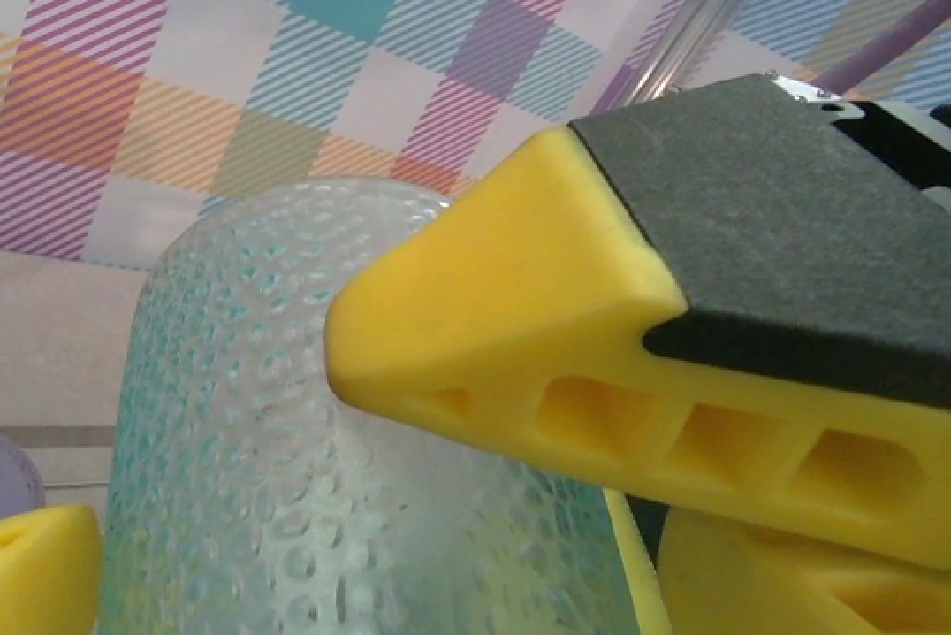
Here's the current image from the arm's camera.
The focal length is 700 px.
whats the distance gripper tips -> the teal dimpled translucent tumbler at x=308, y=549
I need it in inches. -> I'd put it at 1.0 inches.
